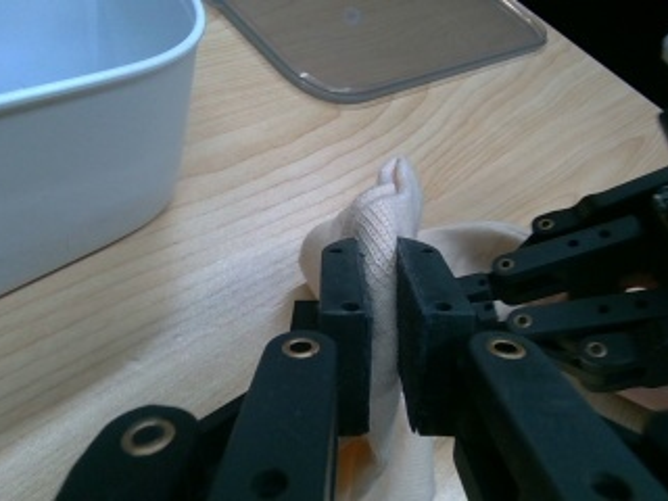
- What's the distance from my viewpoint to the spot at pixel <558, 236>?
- 164 millimeters
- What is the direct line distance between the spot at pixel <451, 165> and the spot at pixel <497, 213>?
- 39 millimeters
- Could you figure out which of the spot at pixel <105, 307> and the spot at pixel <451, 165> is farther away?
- the spot at pixel <451, 165>
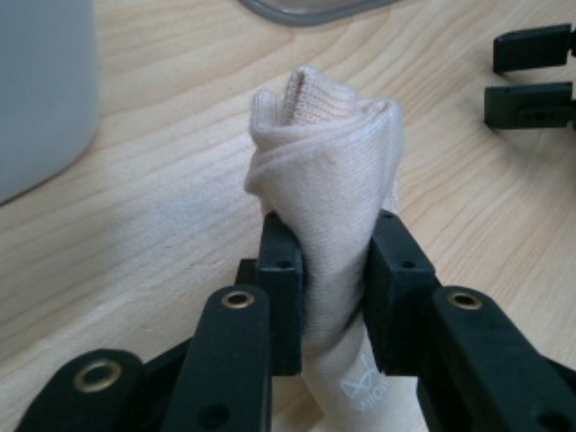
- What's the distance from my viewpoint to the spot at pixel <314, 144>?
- 78 millimeters
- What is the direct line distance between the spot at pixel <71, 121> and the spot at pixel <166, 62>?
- 69 millimeters
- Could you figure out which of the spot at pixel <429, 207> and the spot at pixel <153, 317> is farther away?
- the spot at pixel <429, 207>
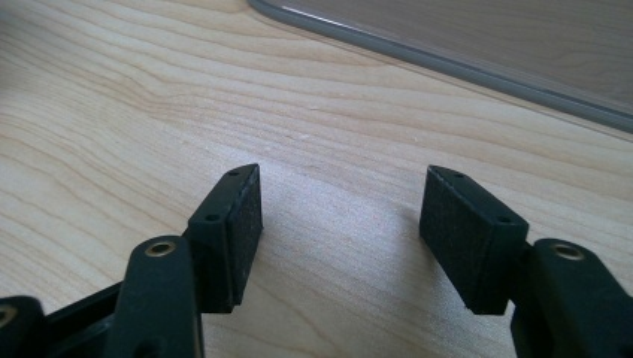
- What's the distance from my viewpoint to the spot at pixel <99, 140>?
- 124 millimeters
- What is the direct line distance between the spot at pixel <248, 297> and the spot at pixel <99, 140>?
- 85 millimeters
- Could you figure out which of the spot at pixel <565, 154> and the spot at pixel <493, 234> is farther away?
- the spot at pixel <565, 154>
